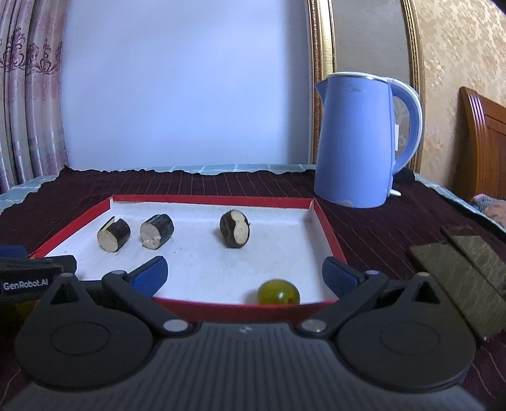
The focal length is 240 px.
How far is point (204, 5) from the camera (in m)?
0.667
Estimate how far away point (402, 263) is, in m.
0.220
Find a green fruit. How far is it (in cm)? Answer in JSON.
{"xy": [278, 292], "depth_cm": 16.1}
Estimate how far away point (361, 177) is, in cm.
36.0
